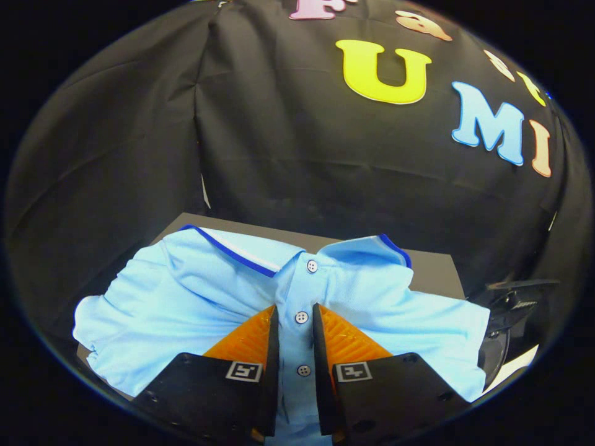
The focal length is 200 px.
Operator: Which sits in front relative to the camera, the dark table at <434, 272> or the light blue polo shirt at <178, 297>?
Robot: light blue polo shirt
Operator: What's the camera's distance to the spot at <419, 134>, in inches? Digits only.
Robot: 19.2
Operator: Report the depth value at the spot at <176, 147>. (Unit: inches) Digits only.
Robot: 19.5
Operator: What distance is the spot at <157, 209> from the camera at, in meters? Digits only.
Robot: 0.511
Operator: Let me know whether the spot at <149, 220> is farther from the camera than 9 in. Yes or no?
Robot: yes
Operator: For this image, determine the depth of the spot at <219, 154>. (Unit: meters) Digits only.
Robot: 0.604
